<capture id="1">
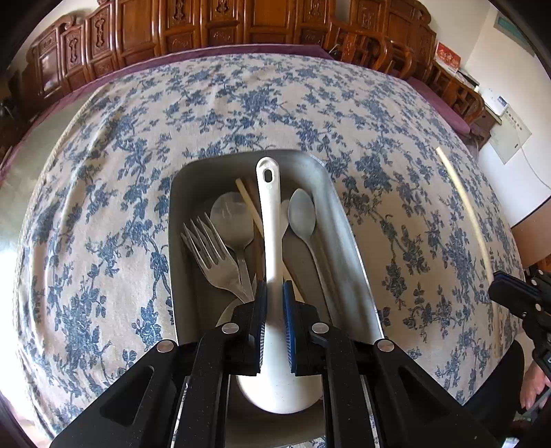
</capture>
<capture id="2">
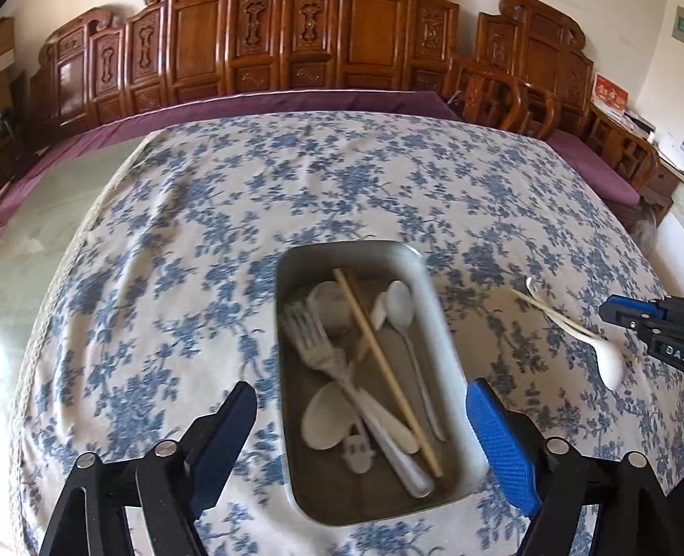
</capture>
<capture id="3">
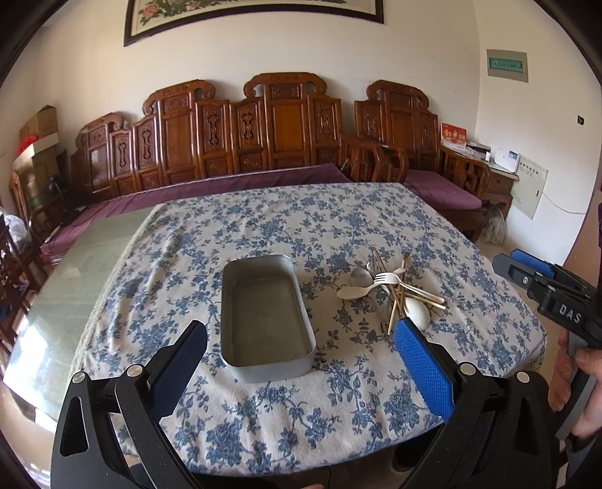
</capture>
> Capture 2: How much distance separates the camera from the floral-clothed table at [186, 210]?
0.370 metres.
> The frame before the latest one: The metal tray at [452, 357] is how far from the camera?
0.201 metres.
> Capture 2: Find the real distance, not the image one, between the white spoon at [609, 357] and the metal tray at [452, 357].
0.208 metres.
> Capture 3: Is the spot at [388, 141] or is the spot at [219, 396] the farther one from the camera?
The spot at [388, 141].
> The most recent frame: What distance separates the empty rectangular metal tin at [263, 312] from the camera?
0.374 metres.
